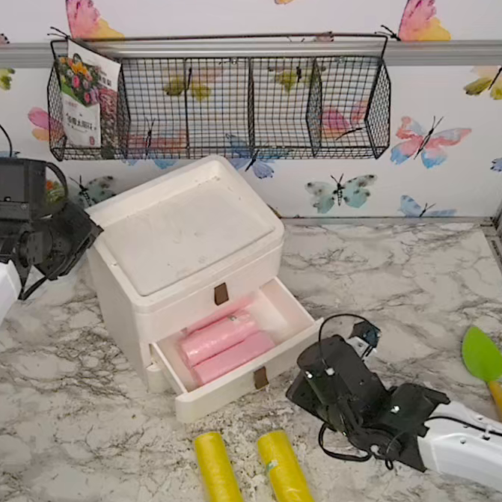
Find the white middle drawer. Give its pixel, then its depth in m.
(207, 361), 0.880 m
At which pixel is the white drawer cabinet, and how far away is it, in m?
(186, 262), 0.850 m
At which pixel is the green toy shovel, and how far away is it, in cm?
(482, 355), 101.6 cm
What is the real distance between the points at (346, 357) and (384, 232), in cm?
65.4
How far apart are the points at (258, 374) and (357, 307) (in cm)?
33.3
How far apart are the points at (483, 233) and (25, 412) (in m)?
0.993
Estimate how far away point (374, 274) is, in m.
1.144
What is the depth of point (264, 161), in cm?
115.6
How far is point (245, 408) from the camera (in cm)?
95.6
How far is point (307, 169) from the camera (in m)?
1.178
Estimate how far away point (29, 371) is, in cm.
100.3
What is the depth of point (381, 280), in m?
1.134
